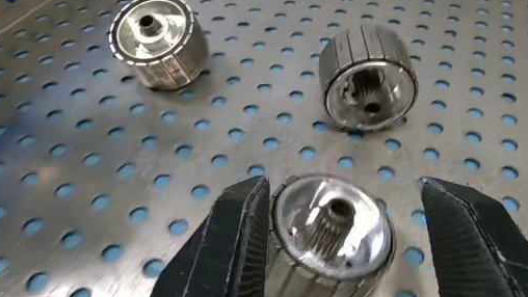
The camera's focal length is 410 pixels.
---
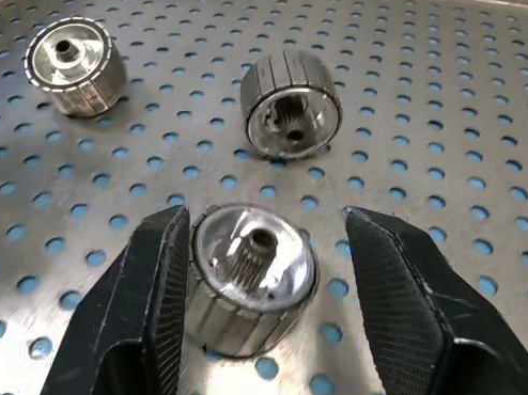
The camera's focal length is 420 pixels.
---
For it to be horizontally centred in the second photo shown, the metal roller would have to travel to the right.
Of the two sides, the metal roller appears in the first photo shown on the left.
